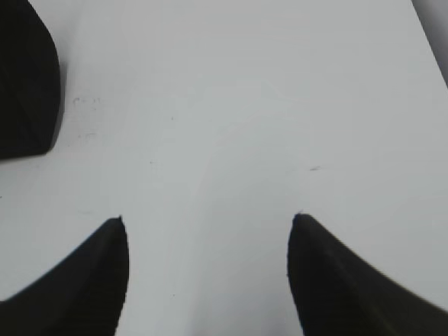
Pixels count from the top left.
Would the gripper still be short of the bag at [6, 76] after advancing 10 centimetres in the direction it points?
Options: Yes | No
Yes
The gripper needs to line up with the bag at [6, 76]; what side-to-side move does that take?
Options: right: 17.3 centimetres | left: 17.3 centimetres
left: 17.3 centimetres
